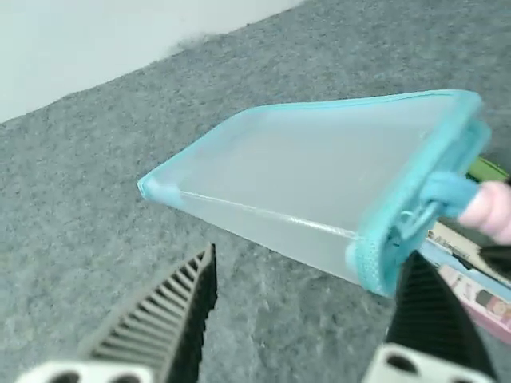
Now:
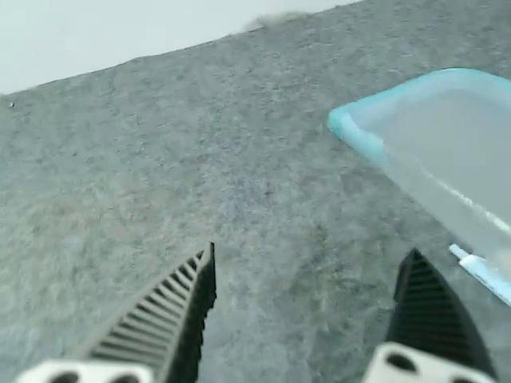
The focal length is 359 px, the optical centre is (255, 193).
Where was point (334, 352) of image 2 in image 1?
[276, 323]
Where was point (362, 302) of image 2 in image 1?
[295, 275]
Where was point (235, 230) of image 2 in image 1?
[178, 236]
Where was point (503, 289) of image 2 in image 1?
hidden
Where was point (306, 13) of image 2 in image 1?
[223, 34]
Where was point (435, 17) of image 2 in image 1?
[334, 23]
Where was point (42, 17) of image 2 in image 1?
out of view
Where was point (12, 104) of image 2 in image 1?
out of view
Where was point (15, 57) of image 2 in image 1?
out of view
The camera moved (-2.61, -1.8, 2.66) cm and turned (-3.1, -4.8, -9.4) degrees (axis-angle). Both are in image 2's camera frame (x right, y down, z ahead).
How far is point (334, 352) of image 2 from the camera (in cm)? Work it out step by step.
Same point in image 1: (276, 323)
Lens distortion: small
Corrected for the turn = (276, 323) rotated by (3.1, 4.8, 9.4) degrees = (286, 306)
Disparity in x = 286 - 334 = -48 px
Pixels from centre = 286 - 255 = 31 px
Depth = (focal length · move right - pixels from centre · move ahead) / disparity = (359 · (-2.61) - 31 · 2.66) / (-48) = (-936.99 - 82.46) / (-48) = -1019.45 / (-48) = 21.2 cm
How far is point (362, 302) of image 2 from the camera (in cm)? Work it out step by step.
Same point in image 1: (295, 275)
Lens distortion: small
Corrected for the turn = (295, 275) rotated by (3.1, 4.8, 9.4) degrees = (313, 264)
Disparity in x = 313 - 362 = -49 px
Pixels from centre = 313 - 255 = 58 px
Depth = (focal length · move right - pixels from centre · move ahead) / disparity = (359 · (-2.61) - 58 · 2.66) / (-49) = (-936.99 - 154.28) / (-49) = -1091.27 / (-49) = 22.3 cm
